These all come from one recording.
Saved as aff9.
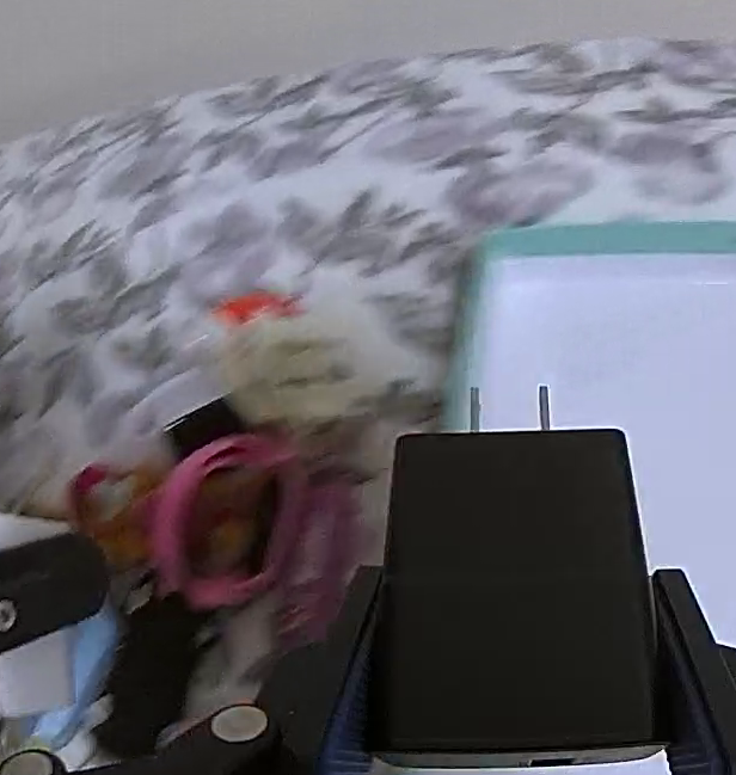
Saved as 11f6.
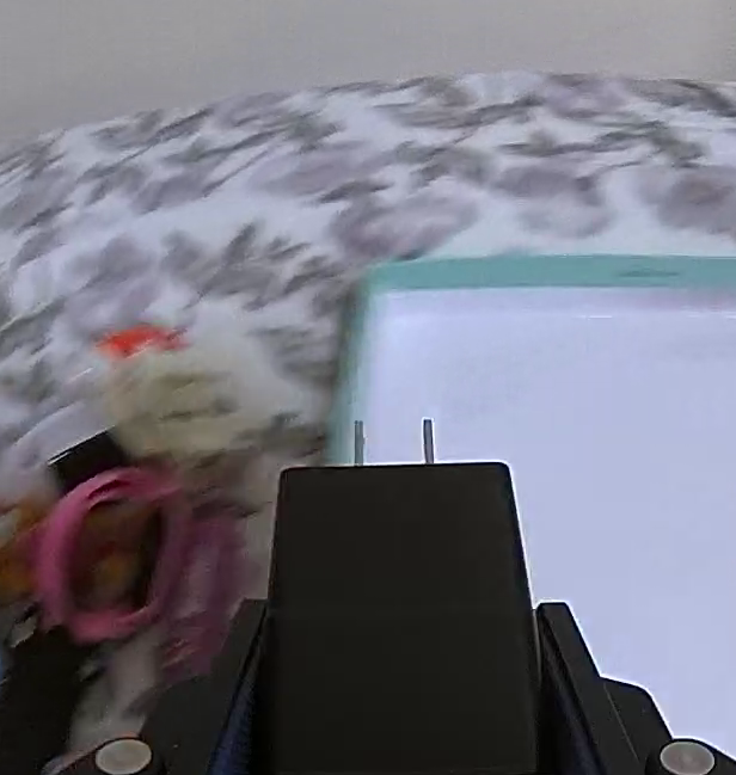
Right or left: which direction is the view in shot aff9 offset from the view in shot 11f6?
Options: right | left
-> left
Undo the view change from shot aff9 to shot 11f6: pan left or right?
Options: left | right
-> left
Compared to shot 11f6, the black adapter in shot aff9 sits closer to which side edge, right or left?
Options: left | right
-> right
